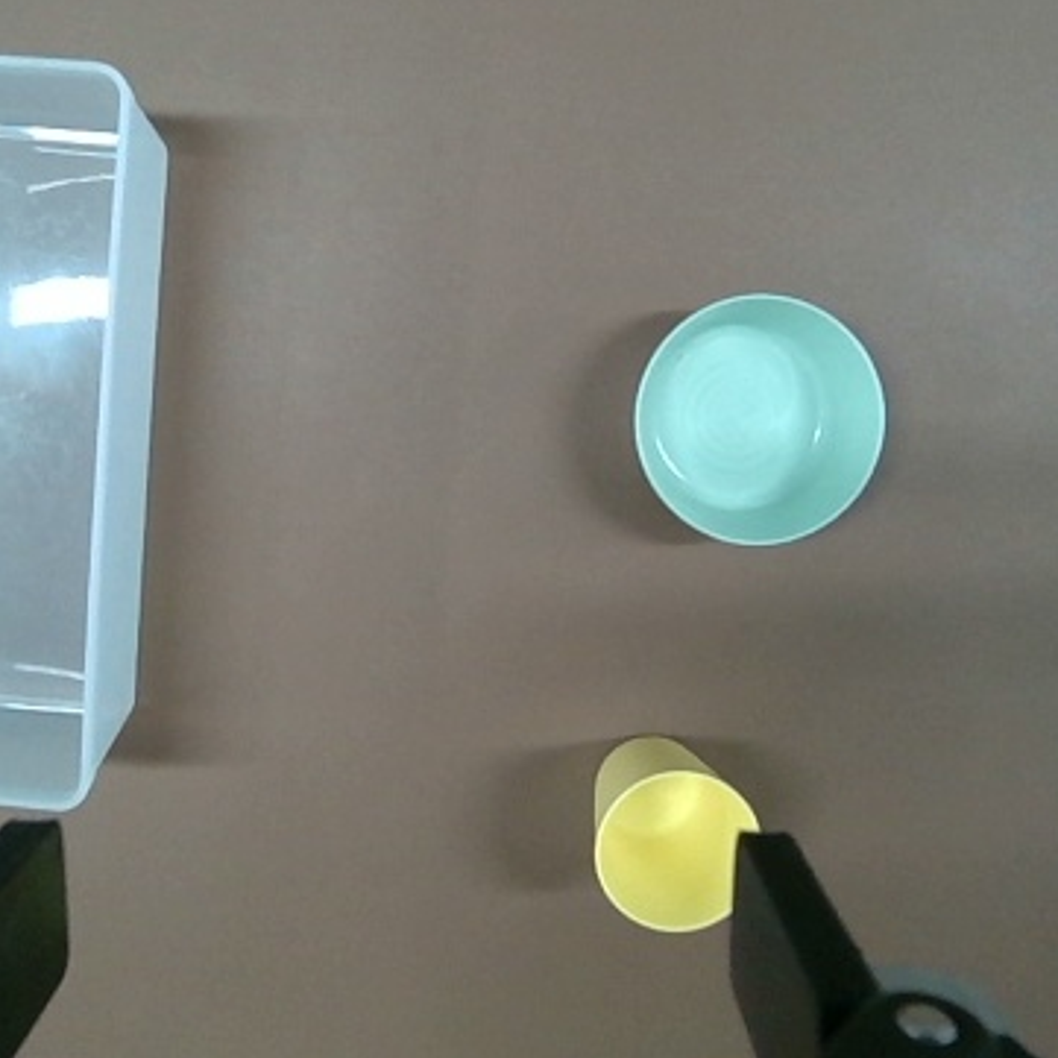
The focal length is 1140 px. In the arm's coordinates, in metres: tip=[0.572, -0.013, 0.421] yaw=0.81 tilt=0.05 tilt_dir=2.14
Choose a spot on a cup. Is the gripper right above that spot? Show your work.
Cup: at (675, 830)
Where the gripper would land: (444, 552)
Offset right in the image ≈ 0.113 m
Offset up in the image ≈ -0.137 m
Image right, in the arm's axes = (cos(yaw), sin(yaw)) = (cos(0.81), sin(0.81)) = (0.689, 0.724)
Image up, in the arm's axes = (-sin(yaw), cos(yaw)) = (-0.724, 0.689)
Move = offset right × image right + offset up × image up = 0.113 × (0.689, 0.724) + (-0.137) × (-0.724, 0.689) = (0.177, -0.013) m
Goal = tip + move = (0.572, -0.013) + (0.177, -0.013) = (0.749, -0.026) m
Distance to move = √(0.177² + (-0.013)²) = 0.177 m
Lined up (within 0.02 m)? 0.177 ≥ 0.02, so no
